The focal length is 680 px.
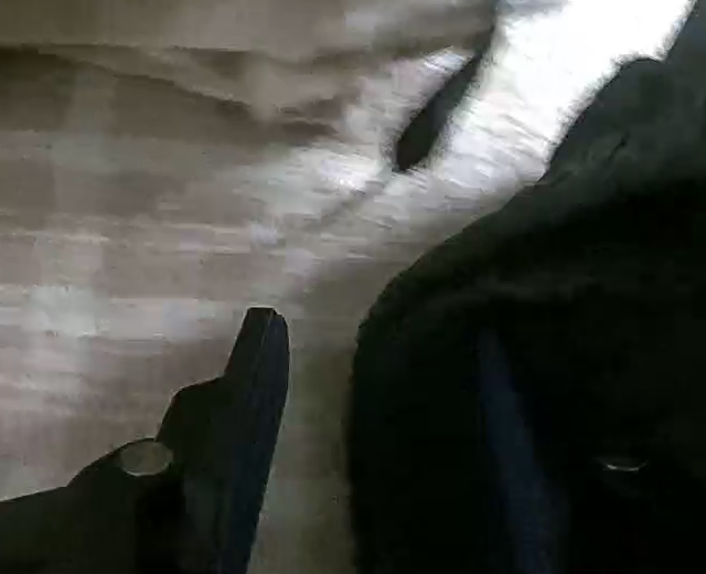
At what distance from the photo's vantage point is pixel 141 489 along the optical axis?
3.02 inches

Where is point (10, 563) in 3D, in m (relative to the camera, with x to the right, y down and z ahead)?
(-0.038, 0.033, 0.066)

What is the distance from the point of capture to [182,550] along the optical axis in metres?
0.07

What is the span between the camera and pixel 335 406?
0.17m

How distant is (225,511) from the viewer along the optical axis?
0.08 meters

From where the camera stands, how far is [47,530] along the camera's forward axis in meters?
0.07

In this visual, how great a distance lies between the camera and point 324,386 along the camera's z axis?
0.553 feet

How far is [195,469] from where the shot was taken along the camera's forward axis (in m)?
0.08

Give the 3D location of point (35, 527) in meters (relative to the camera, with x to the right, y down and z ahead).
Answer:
(-0.037, 0.030, 0.071)

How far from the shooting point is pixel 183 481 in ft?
0.26

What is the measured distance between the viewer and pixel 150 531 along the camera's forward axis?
0.07m

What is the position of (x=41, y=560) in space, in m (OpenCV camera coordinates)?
(-0.034, 0.032, 0.067)
